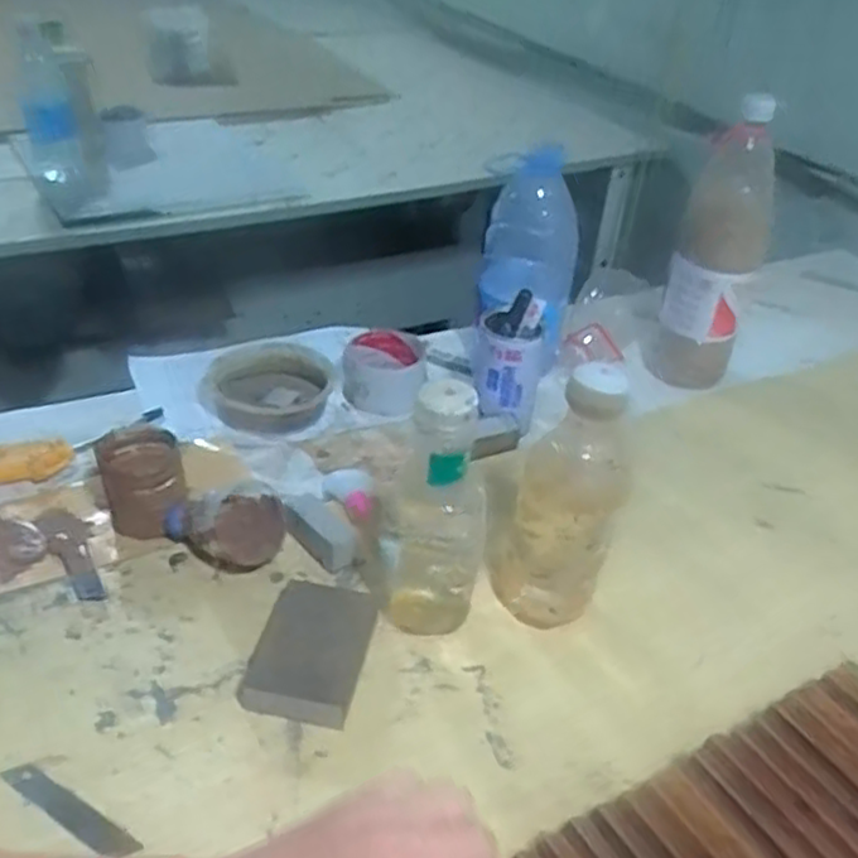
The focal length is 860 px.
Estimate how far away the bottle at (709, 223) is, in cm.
89.2
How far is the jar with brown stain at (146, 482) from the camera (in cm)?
69.8
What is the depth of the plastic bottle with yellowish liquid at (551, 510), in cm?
60.1
